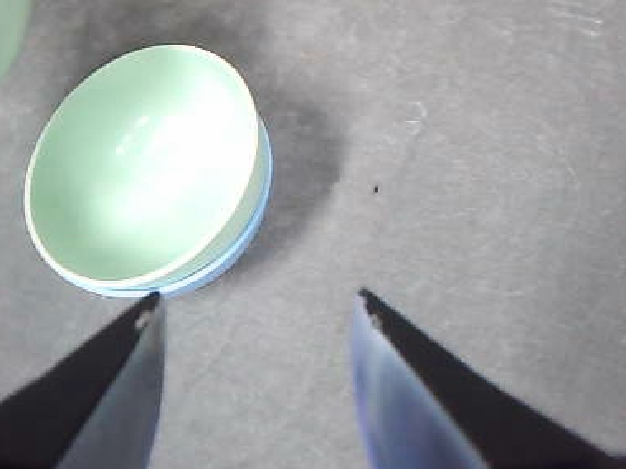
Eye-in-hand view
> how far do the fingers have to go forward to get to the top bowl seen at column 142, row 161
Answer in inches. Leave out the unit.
11.6
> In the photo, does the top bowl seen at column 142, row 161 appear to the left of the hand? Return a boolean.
True
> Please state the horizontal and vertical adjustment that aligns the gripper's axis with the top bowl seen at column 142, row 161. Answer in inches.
2.7 to the left; 3.3 down
